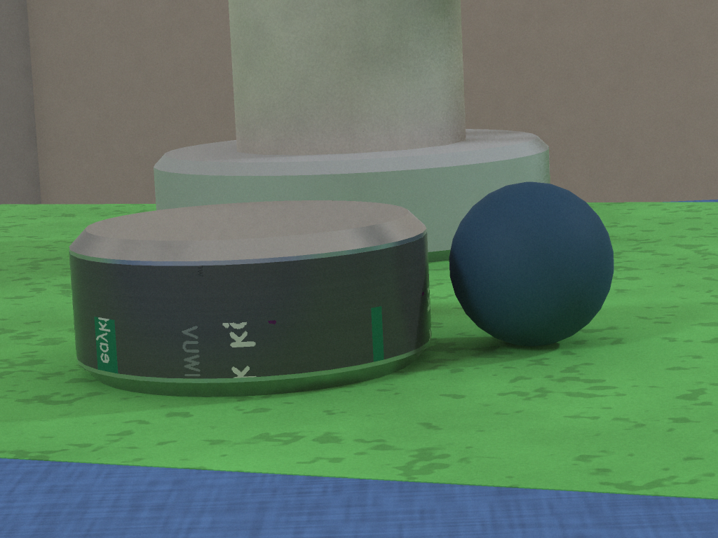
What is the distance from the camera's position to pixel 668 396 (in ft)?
1.30

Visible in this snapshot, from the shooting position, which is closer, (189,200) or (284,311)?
(284,311)

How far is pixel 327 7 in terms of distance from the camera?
622 mm

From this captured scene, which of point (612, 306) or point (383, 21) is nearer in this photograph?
point (612, 306)

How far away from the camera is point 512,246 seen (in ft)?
1.44

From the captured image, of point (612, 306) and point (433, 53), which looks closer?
point (612, 306)

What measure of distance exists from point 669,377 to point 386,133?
233mm

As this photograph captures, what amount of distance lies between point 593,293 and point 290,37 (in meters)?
0.21

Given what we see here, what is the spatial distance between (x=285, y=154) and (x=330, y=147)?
0.054 feet

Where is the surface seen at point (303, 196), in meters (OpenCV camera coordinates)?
(-0.018, -0.023, 0.603)

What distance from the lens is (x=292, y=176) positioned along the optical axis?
23.74 inches

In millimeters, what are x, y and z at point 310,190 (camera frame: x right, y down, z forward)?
(-16, -25, 602)

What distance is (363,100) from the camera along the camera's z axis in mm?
626

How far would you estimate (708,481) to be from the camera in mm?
327

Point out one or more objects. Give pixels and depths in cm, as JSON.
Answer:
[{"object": "ball", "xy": [531, 263], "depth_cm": 43.8}]

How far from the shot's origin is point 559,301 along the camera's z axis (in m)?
0.44

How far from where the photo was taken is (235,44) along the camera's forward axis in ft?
2.13

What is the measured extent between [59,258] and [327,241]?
27.0 cm
